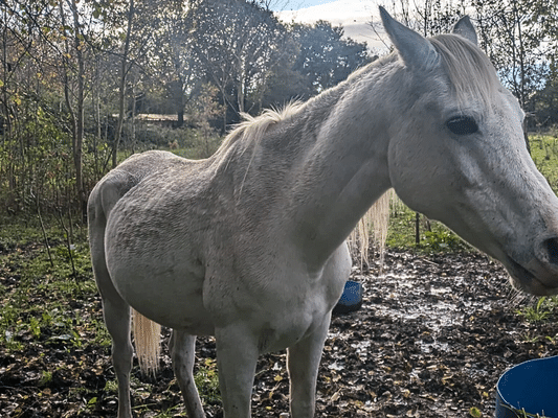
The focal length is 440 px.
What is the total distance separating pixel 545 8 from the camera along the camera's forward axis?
6.49 metres

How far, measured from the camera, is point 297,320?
1.62 m

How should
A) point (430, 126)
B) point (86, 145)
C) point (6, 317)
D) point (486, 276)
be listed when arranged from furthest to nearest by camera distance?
point (86, 145)
point (486, 276)
point (6, 317)
point (430, 126)

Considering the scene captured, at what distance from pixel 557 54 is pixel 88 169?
854 cm

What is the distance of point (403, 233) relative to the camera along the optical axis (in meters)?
8.34

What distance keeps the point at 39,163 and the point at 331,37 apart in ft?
79.9

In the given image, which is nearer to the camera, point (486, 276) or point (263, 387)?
point (263, 387)

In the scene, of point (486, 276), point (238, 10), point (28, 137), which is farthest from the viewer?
point (238, 10)

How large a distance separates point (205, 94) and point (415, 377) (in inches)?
809

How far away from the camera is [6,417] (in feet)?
9.28

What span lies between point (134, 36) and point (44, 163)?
3761 millimetres

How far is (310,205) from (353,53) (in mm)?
28146

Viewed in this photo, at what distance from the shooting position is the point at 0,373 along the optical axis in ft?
11.1

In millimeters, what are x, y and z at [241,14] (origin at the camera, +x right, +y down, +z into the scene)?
(-1391, -7231, 16399)

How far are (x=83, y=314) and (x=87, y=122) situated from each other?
8.55 metres

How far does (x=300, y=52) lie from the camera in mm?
26311

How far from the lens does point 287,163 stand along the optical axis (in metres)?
1.69

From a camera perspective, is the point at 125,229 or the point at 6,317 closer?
the point at 125,229

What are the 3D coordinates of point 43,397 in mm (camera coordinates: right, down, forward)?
(-1641, 1317, 3108)

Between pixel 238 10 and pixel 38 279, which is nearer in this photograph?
pixel 38 279

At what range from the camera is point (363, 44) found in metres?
28.3

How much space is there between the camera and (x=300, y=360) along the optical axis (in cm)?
196

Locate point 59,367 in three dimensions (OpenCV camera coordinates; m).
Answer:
(-1.73, 1.25, 3.51)
